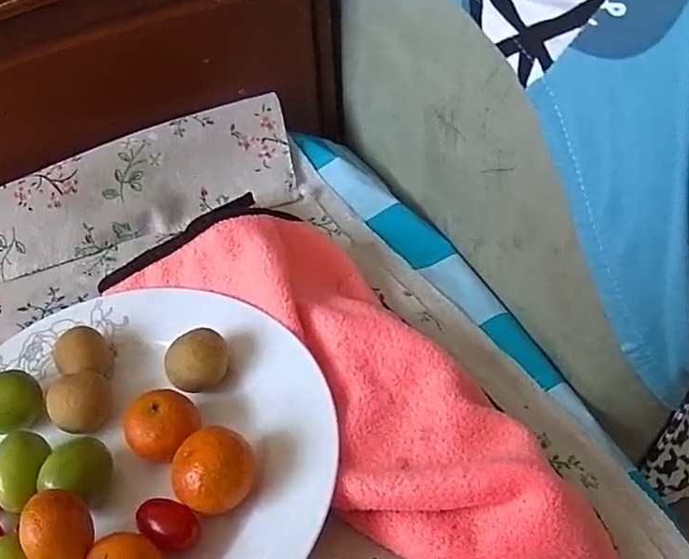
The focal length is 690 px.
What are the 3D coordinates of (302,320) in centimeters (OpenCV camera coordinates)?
(-1.9, 1.9, 32.0)

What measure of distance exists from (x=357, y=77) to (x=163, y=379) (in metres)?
0.26

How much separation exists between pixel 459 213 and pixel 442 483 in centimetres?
19.1

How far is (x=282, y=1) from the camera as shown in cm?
43.3

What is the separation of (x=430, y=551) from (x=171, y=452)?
0.357ft

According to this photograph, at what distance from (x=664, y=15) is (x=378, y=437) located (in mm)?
191

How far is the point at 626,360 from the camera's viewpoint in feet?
0.95

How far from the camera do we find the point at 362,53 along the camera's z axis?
1.493ft

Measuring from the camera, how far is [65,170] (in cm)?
41.0

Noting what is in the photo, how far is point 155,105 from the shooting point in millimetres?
438

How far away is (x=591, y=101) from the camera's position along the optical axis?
252 mm

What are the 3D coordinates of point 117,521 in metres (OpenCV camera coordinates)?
(-0.092, 0.094, 0.258)

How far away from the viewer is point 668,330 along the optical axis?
268 mm

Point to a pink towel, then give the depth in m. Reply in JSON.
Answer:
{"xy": [420, 435], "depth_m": 0.269}

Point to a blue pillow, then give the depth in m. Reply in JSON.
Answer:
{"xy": [628, 60], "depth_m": 0.229}

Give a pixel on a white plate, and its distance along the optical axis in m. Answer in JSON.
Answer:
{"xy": [270, 435], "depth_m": 0.275}

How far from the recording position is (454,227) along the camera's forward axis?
0.41 m

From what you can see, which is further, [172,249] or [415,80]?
[415,80]

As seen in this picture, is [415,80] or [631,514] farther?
[415,80]

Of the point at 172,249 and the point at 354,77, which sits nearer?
the point at 172,249
